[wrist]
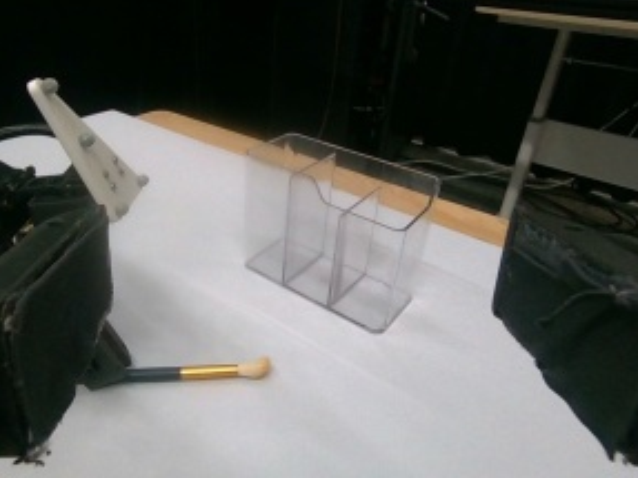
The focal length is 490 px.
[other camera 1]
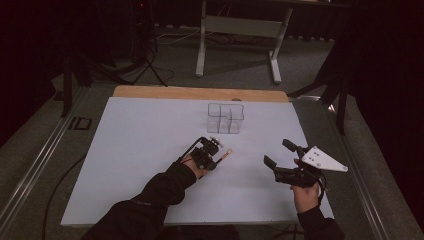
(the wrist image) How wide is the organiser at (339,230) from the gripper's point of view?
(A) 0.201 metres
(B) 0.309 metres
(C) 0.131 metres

C

